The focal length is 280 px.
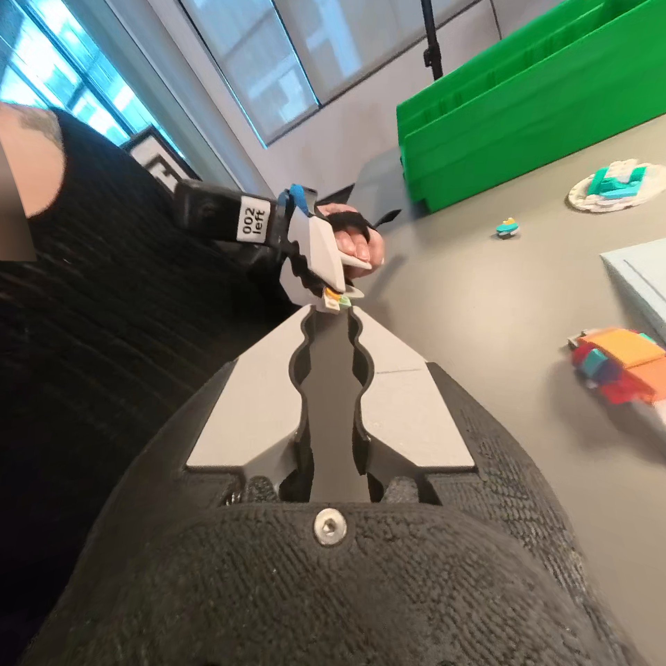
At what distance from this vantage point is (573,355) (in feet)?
0.542

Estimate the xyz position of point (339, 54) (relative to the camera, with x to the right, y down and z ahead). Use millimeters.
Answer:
(55, -2255, 2267)

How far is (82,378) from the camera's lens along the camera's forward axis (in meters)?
0.170

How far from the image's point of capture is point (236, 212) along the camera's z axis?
251 millimetres

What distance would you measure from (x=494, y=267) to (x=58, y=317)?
13.30 inches

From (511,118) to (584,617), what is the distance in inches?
15.37

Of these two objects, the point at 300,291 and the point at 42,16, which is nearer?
the point at 300,291

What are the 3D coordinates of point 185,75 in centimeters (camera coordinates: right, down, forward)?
(-132.9, -231.6, 251.6)

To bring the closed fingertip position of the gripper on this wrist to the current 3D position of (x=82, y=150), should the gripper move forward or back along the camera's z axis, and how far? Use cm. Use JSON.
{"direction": "forward", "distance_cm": 8.5}

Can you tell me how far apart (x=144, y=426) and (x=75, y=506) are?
4.9cm

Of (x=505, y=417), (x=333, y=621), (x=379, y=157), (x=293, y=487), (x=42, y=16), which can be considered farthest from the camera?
(x=42, y=16)

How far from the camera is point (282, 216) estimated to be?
0.241m

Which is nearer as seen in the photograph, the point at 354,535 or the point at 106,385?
the point at 354,535

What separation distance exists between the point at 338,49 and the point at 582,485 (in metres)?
3.156

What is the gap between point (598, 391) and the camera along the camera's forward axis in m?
0.158

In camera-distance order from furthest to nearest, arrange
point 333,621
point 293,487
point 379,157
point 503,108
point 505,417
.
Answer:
point 379,157, point 503,108, point 293,487, point 505,417, point 333,621

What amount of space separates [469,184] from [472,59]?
0.222 m

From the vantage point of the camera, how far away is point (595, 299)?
7.61 inches

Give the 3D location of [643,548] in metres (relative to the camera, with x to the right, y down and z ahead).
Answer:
(0.129, 0.089, 0.116)

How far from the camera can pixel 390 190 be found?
1.657ft

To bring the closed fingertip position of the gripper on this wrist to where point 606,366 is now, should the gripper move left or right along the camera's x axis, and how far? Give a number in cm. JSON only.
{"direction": "right", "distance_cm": 14.3}

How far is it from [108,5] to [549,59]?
3560 millimetres

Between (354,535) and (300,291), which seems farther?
(300,291)

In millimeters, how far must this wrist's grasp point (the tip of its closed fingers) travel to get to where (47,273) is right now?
190

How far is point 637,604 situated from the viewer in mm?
108

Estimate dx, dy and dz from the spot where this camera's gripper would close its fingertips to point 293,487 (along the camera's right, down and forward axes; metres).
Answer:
(-0.029, 0.127, 0.052)

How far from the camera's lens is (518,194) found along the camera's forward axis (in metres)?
0.314
